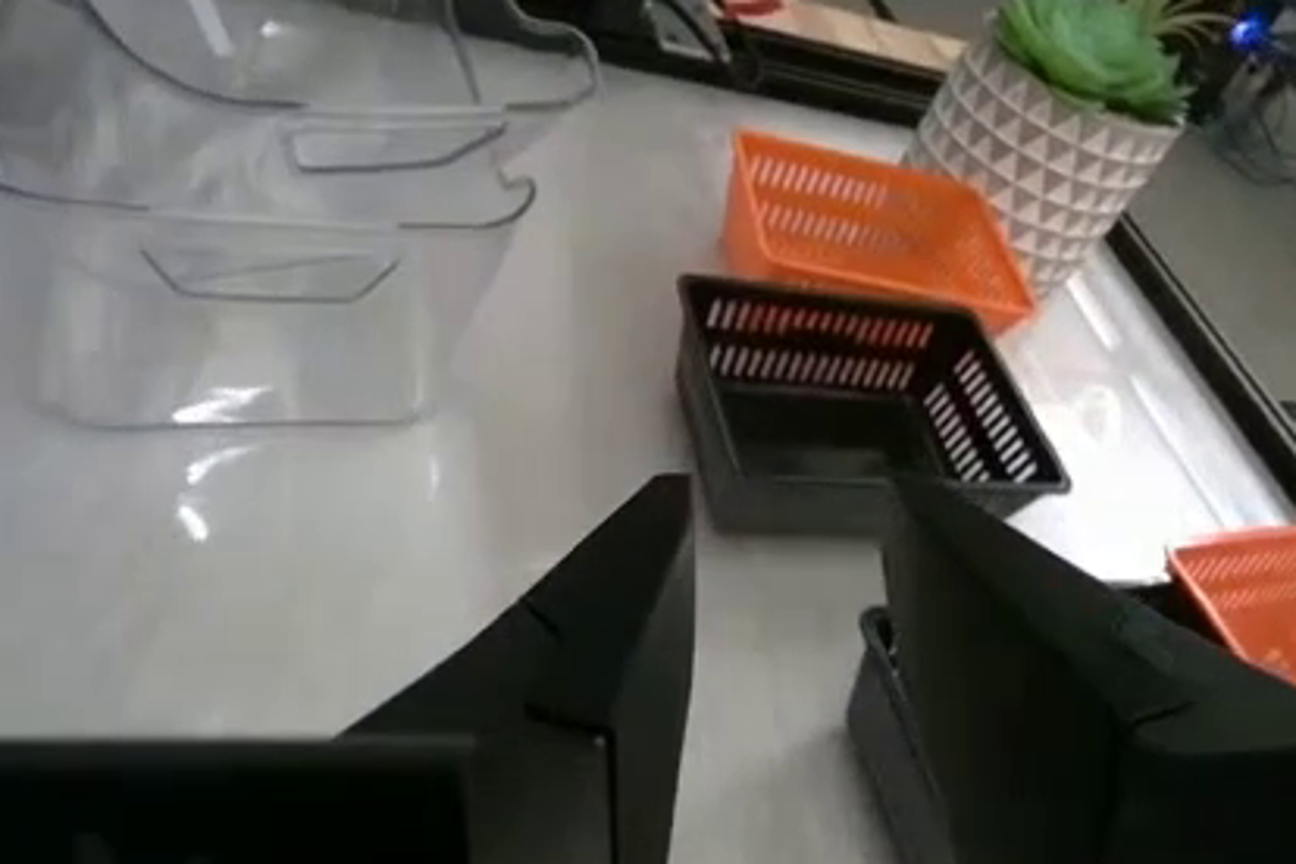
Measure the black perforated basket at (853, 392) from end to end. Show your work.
Real size ~ 15.5 cm
Endpoints: (682, 402), (1029, 415)
Size in the image = sqrt((1029 - 682)**2 + (415 - 402)**2) = 347 px
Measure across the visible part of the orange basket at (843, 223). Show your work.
Real size ~ 15.8 cm
Endpoints: (732, 200), (1016, 262)
Size in the image = sqrt((1016 - 732)**2 + (262 - 200)**2) = 291 px
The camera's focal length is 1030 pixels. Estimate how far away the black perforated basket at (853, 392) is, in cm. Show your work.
Distance = focal length * real size / size in the image = 1030 * 15.5 / 347 = 46.0 cm
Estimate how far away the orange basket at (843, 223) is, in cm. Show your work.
Distance = focal length * real size / size in the image = 1030 * 15.8 / 291 = 55.9 cm
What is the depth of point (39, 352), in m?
0.369
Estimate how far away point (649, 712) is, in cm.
7.5
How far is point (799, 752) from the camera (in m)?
0.355
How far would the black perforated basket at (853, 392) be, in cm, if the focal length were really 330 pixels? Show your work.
Distance = focal length * real size / size in the image = 330 * 15.5 / 347 = 14.7 cm
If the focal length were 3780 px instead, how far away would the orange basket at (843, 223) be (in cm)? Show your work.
Distance = focal length * real size / size in the image = 3780 * 15.8 / 291 = 205.2 cm
